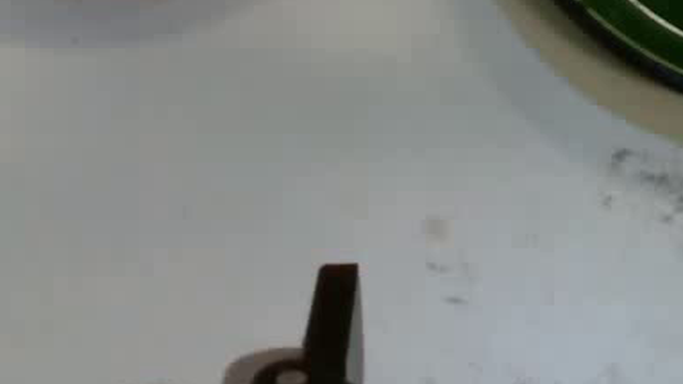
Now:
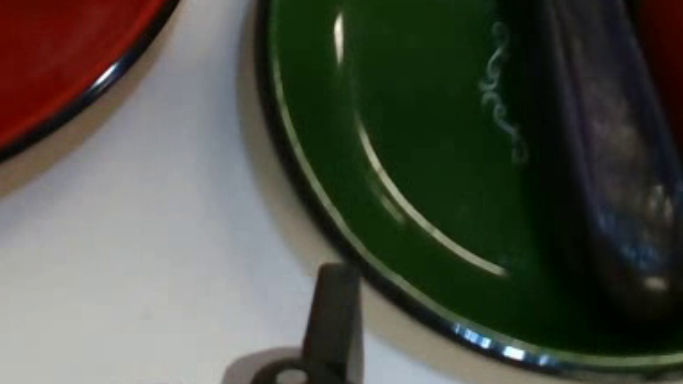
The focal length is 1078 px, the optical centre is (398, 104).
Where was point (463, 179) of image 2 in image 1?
out of view
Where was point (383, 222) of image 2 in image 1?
out of view
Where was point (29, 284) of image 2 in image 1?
[290, 28]
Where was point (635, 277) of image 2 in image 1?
out of view
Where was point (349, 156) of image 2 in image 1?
out of view
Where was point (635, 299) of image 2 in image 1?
out of view
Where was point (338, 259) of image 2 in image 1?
[551, 27]
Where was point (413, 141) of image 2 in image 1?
out of view
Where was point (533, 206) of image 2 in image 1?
out of view
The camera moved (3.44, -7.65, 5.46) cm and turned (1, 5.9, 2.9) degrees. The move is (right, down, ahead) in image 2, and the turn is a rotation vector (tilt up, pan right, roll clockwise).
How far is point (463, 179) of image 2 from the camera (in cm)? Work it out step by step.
In image 1: out of view, so can't triangulate
Depth ~ 37.4 cm
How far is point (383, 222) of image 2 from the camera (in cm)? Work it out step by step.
In image 1: out of view, so can't triangulate
Depth ~ 35.3 cm
